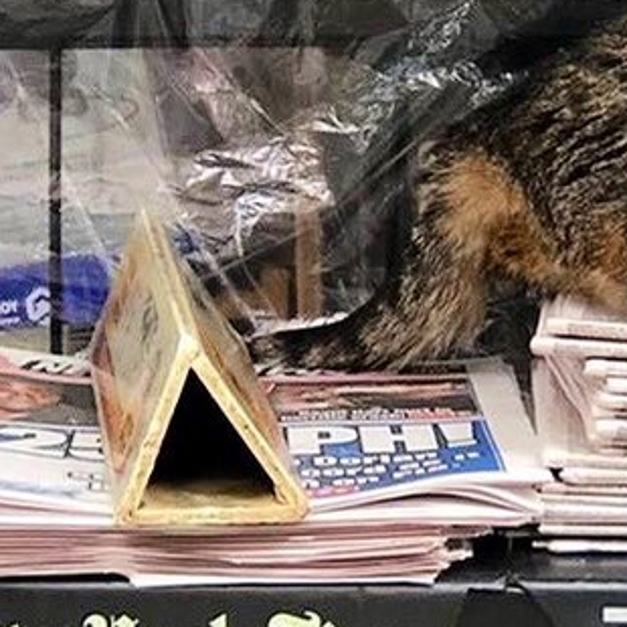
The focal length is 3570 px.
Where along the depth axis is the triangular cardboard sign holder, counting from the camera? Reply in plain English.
Around 1.27 m.

